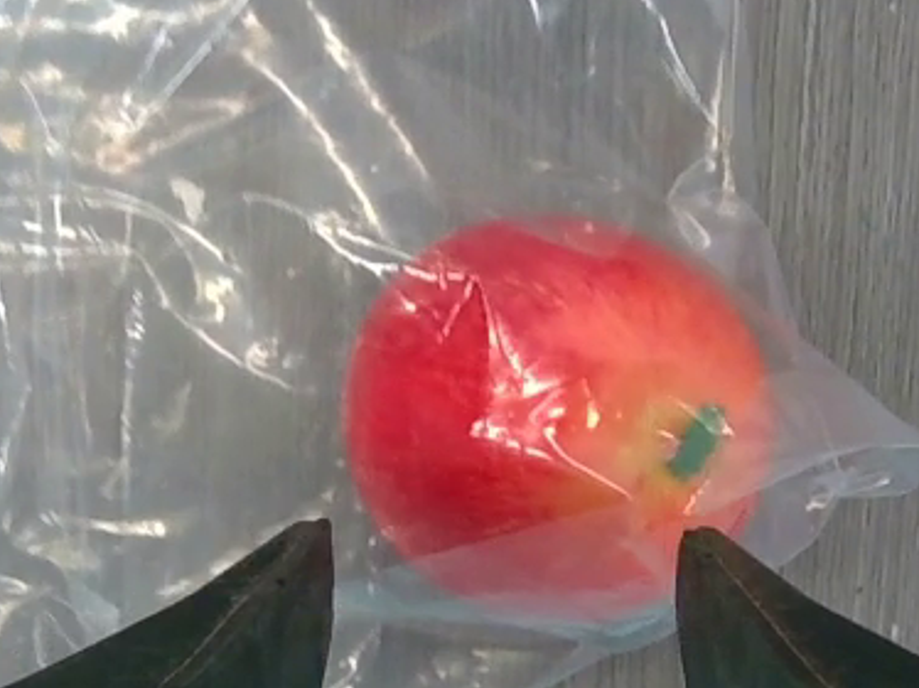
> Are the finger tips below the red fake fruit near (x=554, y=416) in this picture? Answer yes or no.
yes
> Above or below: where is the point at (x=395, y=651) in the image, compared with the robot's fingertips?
below
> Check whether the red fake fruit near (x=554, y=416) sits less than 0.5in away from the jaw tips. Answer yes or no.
no
